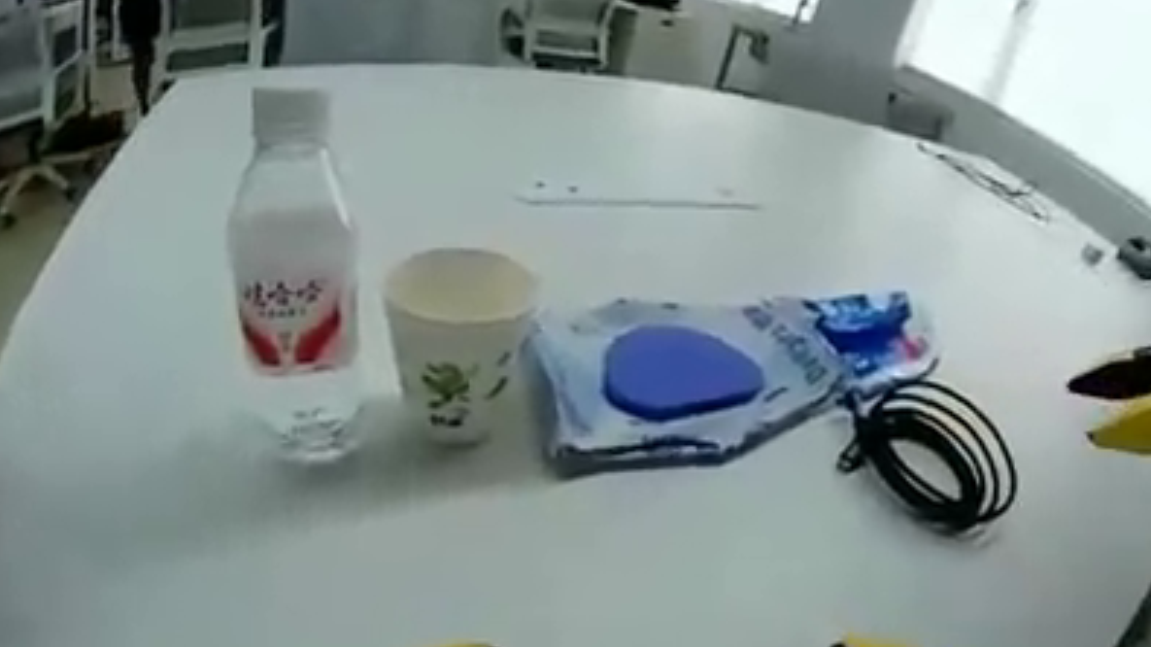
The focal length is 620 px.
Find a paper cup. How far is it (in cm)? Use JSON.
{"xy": [453, 292], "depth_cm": 28.0}
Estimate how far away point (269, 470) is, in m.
0.249
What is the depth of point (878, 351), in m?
0.478
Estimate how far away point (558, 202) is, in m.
0.557
